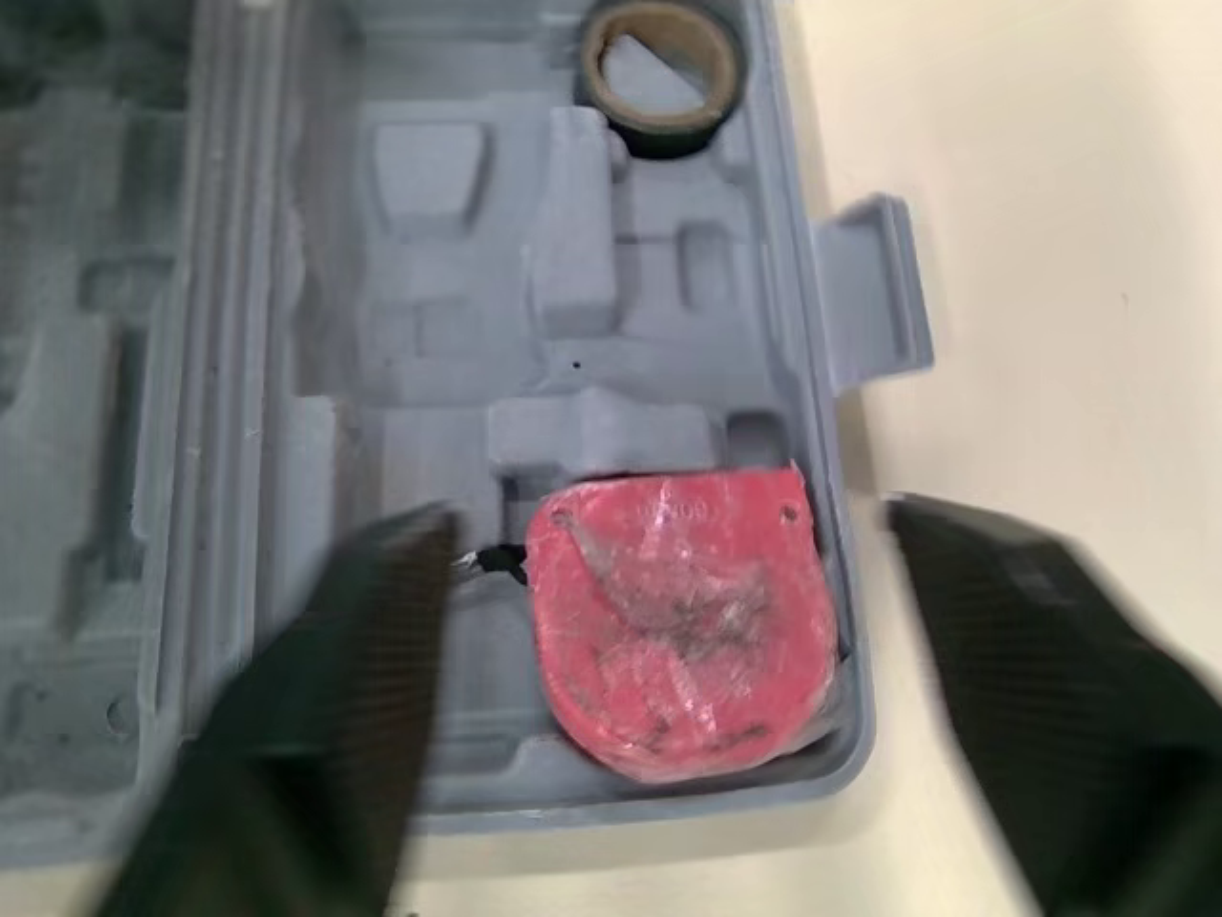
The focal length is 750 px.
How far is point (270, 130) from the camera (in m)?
0.17
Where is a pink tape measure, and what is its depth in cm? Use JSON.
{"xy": [678, 621], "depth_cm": 14.0}
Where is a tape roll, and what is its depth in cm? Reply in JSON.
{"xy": [659, 65], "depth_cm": 18.5}
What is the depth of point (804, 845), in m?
0.15
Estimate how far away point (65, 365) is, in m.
0.16
